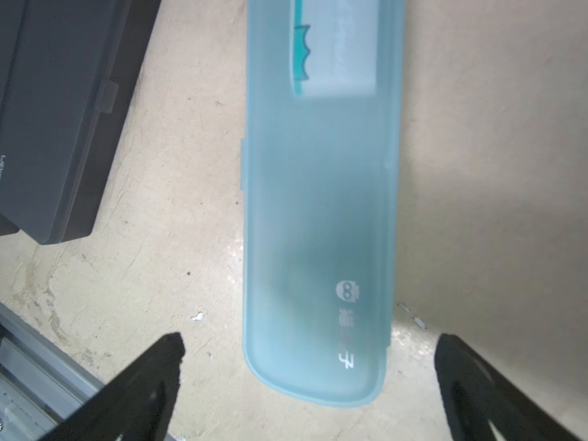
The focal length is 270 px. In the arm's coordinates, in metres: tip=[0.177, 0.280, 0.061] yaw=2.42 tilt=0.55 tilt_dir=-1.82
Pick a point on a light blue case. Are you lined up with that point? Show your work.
Light blue case: at (320, 194)
Where the gripper would land: (330, 313)
Error right in the picture ≈ -0.005 m
Error up in the picture ≈ 0.054 m
Picture right, in the arm's axes = (cos(yaw), sin(yaw)) = (cos(2.42), sin(2.42)) = (-0.751, 0.661)
Picture up, in the arm's axes = (-sin(yaw), cos(yaw)) = (-0.661, -0.751)
Move = error right × picture right + error up × picture up = -0.005 × (-0.751, 0.661) + 0.054 × (-0.661, -0.751) = (-0.032, -0.044) m
Target = tip + move = (0.177, 0.280) + (-0.032, -0.044) = (0.145, 0.236) m
Distance to move = √((-0.032)² + (-0.044)²) = 0.054 m
Lined up (within 0.02 m)? 0.054 ≥ 0.02, so no
